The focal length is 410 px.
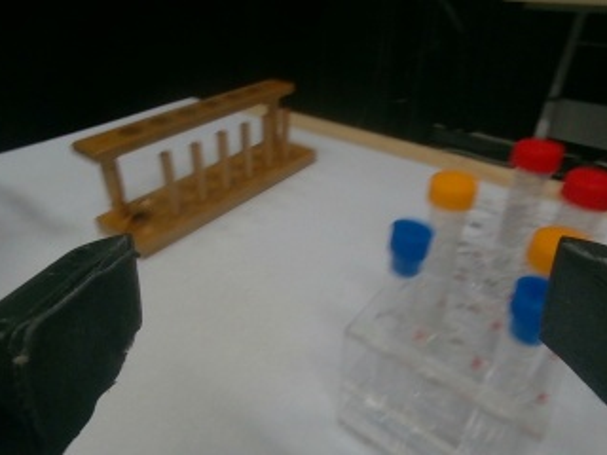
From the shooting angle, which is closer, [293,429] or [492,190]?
[293,429]

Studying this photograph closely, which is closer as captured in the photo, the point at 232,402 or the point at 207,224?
the point at 232,402

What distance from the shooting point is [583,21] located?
1357mm

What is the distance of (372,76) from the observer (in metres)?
1.548

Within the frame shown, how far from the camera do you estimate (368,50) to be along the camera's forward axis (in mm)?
1503

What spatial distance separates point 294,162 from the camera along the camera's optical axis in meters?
0.454

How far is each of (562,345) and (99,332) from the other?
0.087m

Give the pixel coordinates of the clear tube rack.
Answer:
(437,378)

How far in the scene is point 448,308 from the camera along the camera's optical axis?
0.627ft

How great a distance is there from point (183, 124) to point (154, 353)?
197 mm

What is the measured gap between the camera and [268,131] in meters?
0.415

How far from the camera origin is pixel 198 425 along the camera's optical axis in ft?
0.701

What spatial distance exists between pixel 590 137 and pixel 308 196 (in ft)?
5.051

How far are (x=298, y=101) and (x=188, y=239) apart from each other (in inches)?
56.39

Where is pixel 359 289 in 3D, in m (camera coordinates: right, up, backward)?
(0.041, -0.045, -0.305)

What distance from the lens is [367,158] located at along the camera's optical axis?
498 mm

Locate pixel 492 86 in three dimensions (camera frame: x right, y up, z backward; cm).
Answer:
(92.1, 69.1, -201.8)
